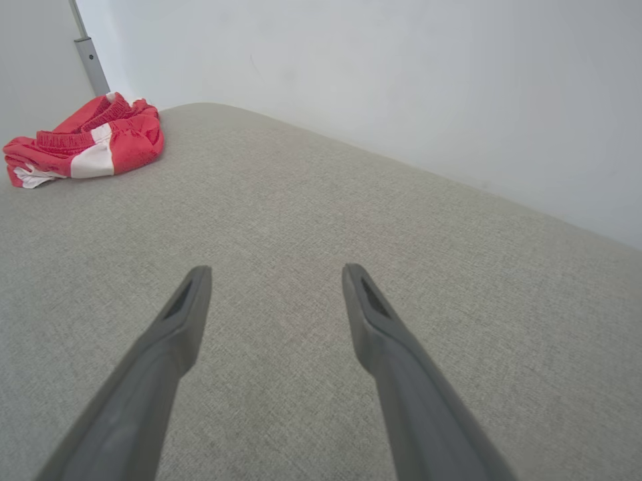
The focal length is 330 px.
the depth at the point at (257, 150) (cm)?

38.7 cm.

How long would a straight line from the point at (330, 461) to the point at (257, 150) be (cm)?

32.9 cm.

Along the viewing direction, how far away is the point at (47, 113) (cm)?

84.5 cm.

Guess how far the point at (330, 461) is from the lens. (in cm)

14.9 cm.

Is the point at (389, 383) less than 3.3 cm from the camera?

No.

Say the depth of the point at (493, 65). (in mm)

430 mm.

